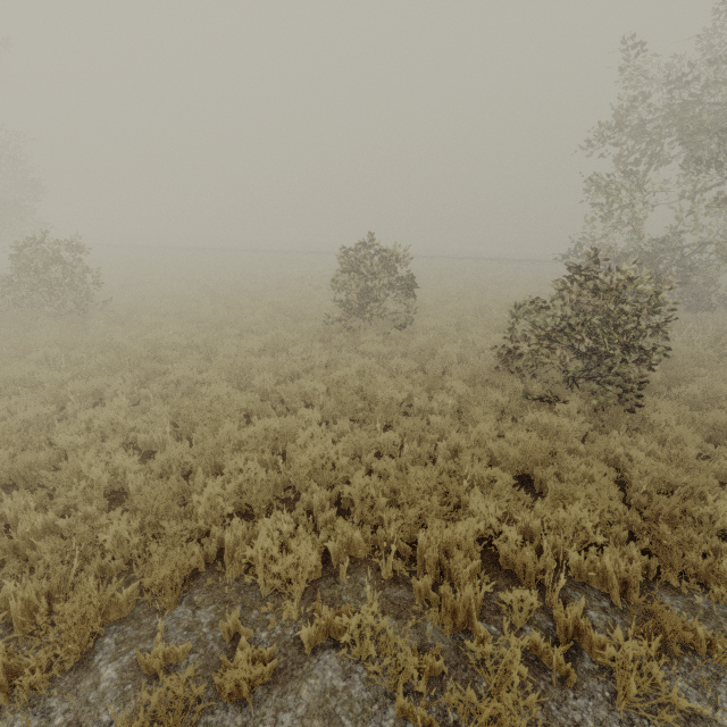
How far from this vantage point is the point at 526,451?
5848 millimetres

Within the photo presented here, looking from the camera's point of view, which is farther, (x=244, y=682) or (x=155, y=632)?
(x=155, y=632)

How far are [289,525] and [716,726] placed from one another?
4142 mm

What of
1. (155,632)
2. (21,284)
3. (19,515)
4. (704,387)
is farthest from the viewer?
(21,284)

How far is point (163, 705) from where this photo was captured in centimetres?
258

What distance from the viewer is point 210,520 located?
181 inches

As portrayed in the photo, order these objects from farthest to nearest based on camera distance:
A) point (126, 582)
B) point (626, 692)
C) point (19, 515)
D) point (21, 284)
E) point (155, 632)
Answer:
point (21, 284)
point (19, 515)
point (126, 582)
point (155, 632)
point (626, 692)

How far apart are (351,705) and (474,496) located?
9.21 ft

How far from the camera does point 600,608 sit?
374 cm

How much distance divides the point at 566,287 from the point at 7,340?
14.2 metres

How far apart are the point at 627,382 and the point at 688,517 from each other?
2.70m

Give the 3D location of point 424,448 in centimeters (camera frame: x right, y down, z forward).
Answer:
(99, 138, 594)

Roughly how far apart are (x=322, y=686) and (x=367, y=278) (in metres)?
10.1

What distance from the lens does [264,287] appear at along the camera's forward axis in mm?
19109

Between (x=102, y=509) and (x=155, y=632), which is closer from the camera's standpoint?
(x=155, y=632)

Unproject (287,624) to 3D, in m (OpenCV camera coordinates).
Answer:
(-0.72, 2.47, 3.45)

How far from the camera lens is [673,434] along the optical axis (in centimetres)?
612

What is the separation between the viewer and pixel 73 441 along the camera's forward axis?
5703mm

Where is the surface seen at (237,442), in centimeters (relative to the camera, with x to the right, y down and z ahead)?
(-211, 133, 611)

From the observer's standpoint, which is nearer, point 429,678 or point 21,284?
point 429,678

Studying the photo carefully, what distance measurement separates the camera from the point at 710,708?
9.44 feet

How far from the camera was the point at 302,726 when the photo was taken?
2.75m

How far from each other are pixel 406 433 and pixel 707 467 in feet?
15.4
